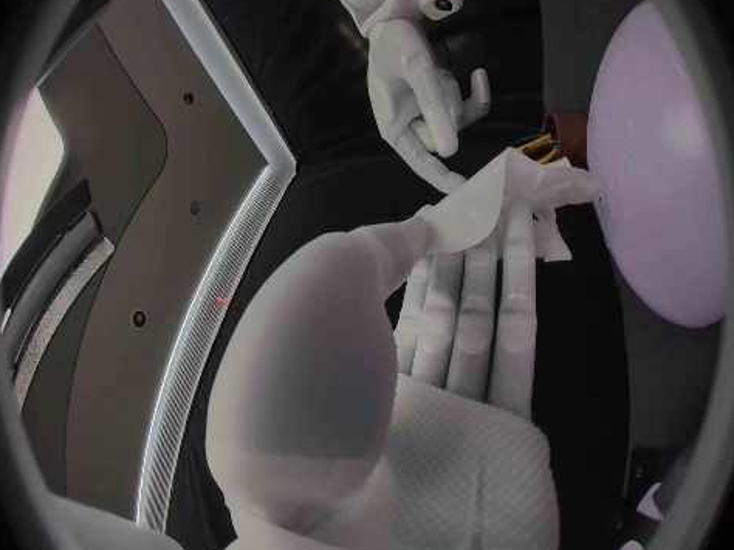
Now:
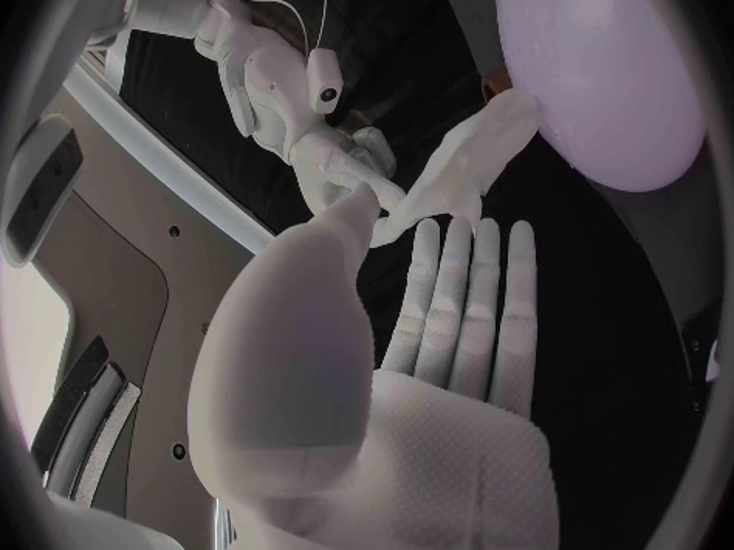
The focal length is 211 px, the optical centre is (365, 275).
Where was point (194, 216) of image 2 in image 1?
[212, 91]
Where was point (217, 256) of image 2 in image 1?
[224, 140]
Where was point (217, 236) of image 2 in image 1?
[230, 120]
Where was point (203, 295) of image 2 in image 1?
[200, 173]
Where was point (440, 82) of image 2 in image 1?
[498, 84]
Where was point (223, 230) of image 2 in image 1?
[238, 117]
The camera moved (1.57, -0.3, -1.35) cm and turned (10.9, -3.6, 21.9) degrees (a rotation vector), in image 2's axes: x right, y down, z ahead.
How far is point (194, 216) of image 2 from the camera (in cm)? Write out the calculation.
In image 1: (212, 91)
Lens distortion: too large to triangulate
Depth by eye ≈ 112.1 cm
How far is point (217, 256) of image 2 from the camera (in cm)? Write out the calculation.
In image 1: (224, 140)
Lens distortion: too large to triangulate
Depth by eye ≈ 120.0 cm
